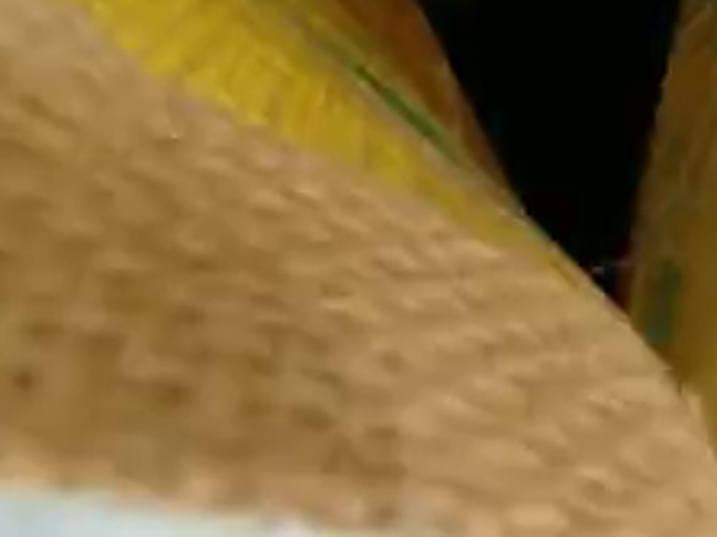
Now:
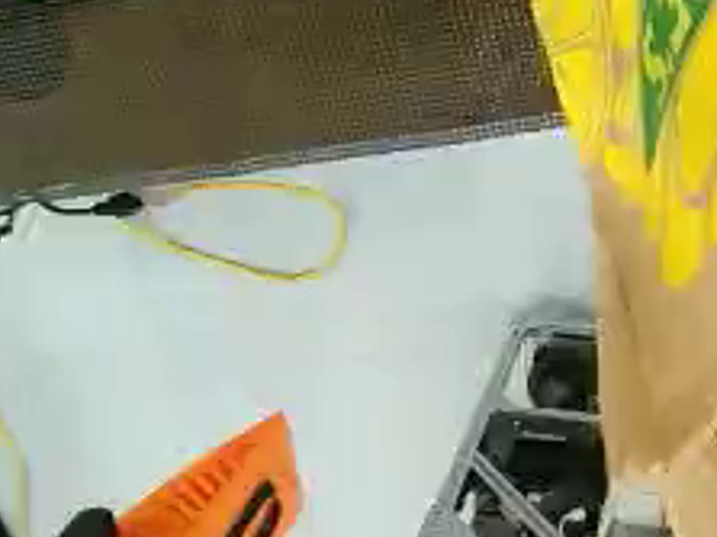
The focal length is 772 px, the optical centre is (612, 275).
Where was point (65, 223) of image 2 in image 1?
hidden
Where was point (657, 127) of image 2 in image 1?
hidden
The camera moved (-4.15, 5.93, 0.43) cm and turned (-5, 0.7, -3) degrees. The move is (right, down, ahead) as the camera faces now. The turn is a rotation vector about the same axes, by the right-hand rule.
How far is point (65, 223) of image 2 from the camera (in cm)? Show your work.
In image 1: hidden, so can't triangulate
Depth ~ 126.8 cm
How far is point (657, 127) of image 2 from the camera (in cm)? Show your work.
In image 1: hidden, so can't triangulate
Depth ~ 30.5 cm
